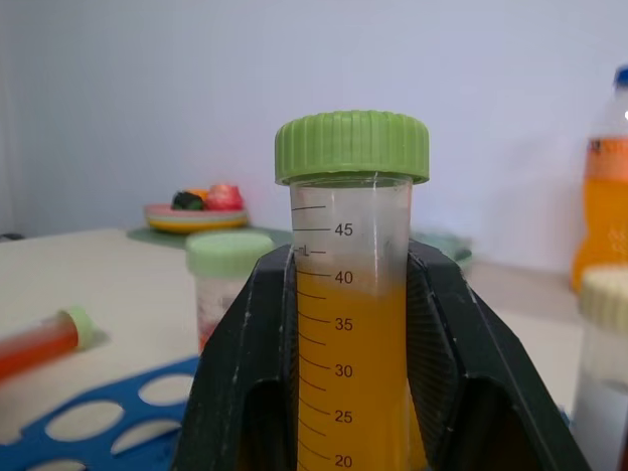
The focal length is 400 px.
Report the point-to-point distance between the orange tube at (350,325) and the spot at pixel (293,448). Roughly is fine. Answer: approx. 3 centimetres
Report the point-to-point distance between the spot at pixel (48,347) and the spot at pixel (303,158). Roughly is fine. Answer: approx. 30 centimetres
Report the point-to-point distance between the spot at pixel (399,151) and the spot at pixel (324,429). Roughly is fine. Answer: approx. 6 centimetres
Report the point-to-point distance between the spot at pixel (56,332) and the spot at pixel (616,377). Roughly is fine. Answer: approx. 33 centimetres
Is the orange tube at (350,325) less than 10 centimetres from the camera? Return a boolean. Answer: true
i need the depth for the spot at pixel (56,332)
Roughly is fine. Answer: approx. 29 centimetres
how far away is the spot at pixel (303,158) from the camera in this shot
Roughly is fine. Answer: approx. 8 centimetres
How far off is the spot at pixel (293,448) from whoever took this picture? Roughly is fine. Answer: approx. 6 centimetres
